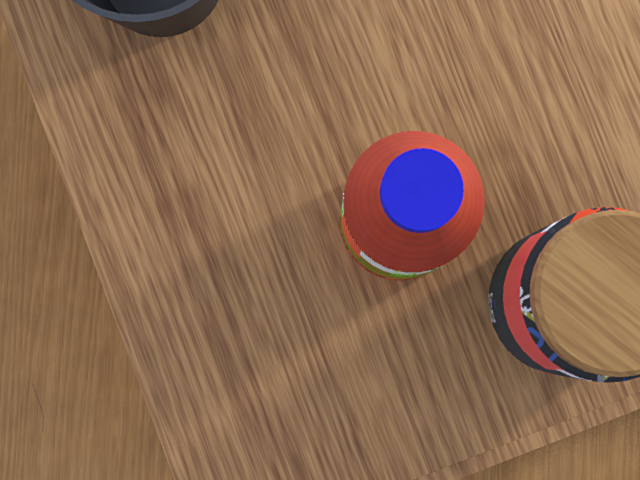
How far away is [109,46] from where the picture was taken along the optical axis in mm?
629

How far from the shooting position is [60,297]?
3.014 feet

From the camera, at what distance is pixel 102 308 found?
91.8 centimetres

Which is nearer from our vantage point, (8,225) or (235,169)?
(235,169)

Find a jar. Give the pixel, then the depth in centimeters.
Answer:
(573,297), 49.9 centimeters

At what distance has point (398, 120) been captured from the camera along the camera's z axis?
2.057 feet

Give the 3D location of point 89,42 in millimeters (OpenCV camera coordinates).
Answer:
(-108, -93, 629)

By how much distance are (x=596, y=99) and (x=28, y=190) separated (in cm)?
44.5

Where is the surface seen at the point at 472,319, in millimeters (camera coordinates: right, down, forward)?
(71, 37, 621)

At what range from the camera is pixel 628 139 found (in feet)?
2.056

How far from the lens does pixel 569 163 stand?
0.626m

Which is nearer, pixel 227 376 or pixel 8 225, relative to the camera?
pixel 227 376

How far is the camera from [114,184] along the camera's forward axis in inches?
24.59

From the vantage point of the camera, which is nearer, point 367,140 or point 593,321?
point 593,321

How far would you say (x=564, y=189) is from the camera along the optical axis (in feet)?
2.050

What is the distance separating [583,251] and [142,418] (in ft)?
1.581

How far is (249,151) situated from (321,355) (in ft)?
0.330

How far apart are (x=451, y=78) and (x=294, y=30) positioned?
0.077 metres
